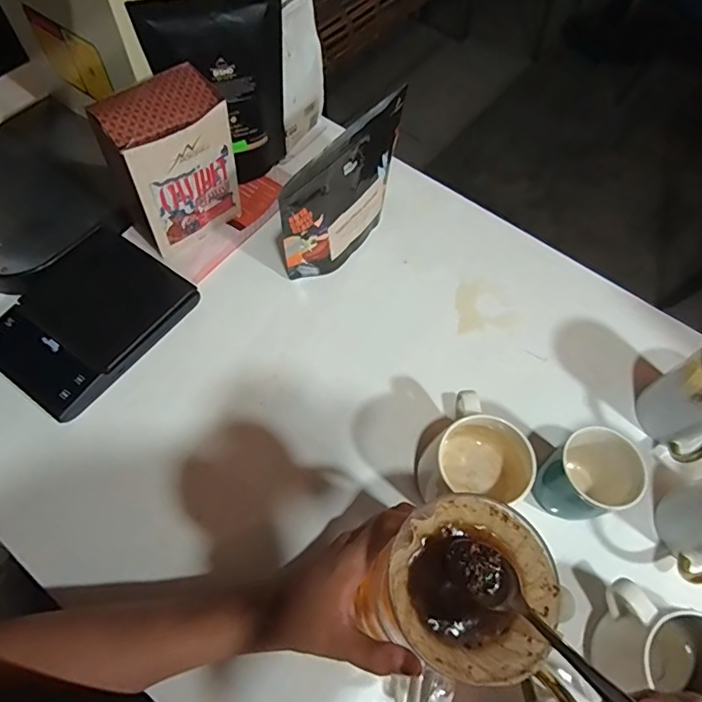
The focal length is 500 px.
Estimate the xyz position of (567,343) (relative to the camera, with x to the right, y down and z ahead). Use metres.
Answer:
(0.234, -0.008, 0.537)

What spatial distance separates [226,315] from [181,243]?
0.106m

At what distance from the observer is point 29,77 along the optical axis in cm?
72.0

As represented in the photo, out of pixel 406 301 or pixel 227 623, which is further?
pixel 406 301

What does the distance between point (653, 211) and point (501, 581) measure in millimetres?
2450

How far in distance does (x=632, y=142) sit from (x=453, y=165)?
3.138ft

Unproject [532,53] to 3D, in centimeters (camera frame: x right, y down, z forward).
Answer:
(81.5, -133.0, 222.4)

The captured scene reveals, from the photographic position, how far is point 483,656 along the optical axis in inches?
10.47

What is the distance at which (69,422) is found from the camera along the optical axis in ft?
1.547

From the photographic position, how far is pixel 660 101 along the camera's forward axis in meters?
2.206

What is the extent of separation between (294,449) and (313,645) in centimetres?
17.1

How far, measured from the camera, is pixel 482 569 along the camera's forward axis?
0.277m

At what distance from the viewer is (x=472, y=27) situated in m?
2.302

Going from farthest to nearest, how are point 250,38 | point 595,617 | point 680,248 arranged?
point 680,248 → point 250,38 → point 595,617

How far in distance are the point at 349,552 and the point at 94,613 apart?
19.9 centimetres

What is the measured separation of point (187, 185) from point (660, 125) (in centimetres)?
245.4

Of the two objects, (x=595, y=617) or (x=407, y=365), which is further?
(x=407, y=365)

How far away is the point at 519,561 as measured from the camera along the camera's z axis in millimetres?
292

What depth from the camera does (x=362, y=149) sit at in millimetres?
486

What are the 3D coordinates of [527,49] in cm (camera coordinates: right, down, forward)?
(79.8, -136.3, 224.5)

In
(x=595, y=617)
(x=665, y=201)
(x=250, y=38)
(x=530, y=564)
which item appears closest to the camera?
(x=530, y=564)

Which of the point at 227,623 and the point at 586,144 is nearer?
the point at 227,623

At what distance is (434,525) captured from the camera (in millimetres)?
296
